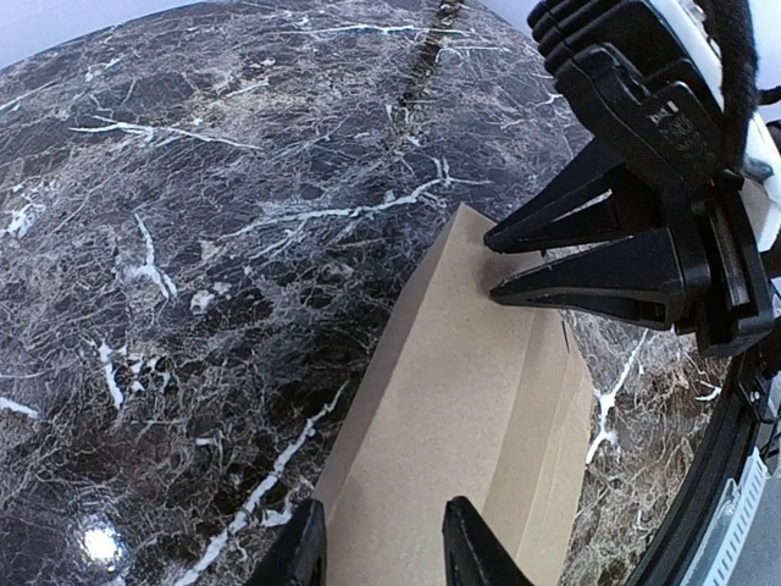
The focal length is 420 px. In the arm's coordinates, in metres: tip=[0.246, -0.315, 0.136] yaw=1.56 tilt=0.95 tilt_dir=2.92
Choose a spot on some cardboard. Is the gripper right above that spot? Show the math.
Cardboard: at (470, 408)
Going straight down, the gripper lands at: (358, 514)
Error right in the picture ≈ 0.044 m
Error up in the picture ≈ 0.038 m
Picture right, in the arm's axes = (cos(yaw), sin(yaw)) = (cos(1.56), sin(1.56)) = (0.011, 1.000)
Picture up, in the arm's axes = (-sin(yaw), cos(yaw)) = (-1.000, 0.011)
Move = error right × picture right + error up × picture up = 0.044 × (0.011, 1.000) + 0.038 × (-1.000, 0.011) = (-0.038, 0.044) m
Target = tip + move = (0.246, -0.315) + (-0.038, 0.044) = (0.208, -0.271) m
Distance to move = √((-0.038)² + 0.044²) = 0.058 m
Lined up (within 0.02 m)? 0.058 ≥ 0.02, so no
